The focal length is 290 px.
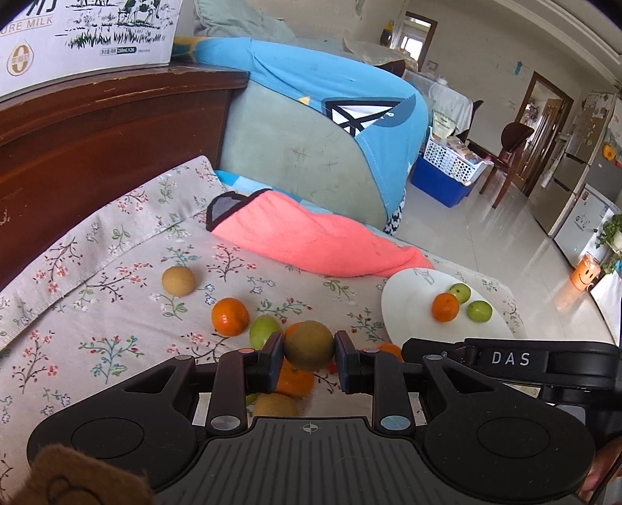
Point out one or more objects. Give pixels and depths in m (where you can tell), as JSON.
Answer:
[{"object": "green fruit", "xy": [264, 331]}, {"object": "flowery cloth", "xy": [97, 311], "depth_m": 0.202}, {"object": "tan fruit", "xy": [178, 281], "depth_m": 0.231}, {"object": "brown-green fruit", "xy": [308, 345], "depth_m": 0.136}]

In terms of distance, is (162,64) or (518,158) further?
(518,158)

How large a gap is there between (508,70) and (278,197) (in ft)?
16.215

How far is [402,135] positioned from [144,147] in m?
0.347

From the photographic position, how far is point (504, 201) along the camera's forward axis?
2530 mm

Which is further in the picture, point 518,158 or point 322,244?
point 518,158

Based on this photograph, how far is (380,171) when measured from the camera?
409 mm

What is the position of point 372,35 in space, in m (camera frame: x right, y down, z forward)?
(0.535, -2.069, 1.915)

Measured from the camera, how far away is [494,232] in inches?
65.08

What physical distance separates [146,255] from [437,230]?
4.368ft

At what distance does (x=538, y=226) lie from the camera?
2405 millimetres

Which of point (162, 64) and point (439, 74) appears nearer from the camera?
point (162, 64)

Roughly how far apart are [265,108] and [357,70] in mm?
158

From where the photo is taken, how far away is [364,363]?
105 mm

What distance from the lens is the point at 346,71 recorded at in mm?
350

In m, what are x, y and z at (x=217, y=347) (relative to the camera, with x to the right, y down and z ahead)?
(-0.075, 0.062, 0.217)

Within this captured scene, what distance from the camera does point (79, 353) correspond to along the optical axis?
0.550 ft

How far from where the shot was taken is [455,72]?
10.841 feet
